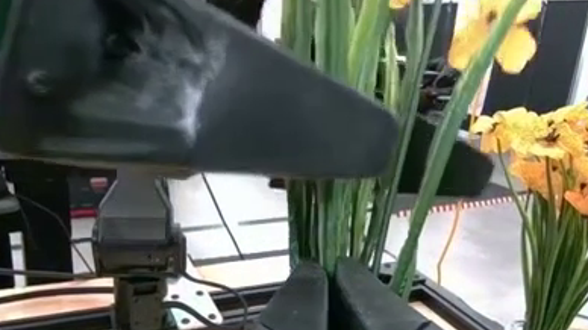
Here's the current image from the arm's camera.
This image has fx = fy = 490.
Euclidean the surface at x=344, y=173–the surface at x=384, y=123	1.3 centimeters
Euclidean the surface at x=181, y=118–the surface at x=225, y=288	54.0 centimeters
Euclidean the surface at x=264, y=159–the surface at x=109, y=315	51.2 centimeters
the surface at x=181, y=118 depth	10.7 centimeters
